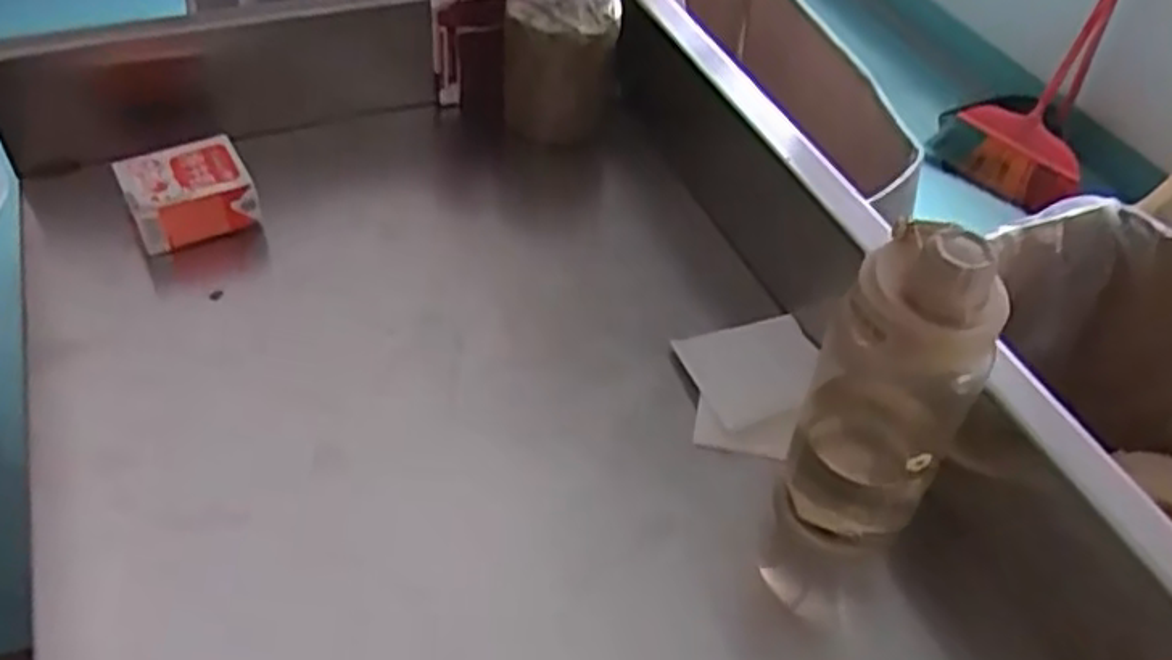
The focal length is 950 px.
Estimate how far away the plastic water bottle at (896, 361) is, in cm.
49.6
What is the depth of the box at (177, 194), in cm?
70.1
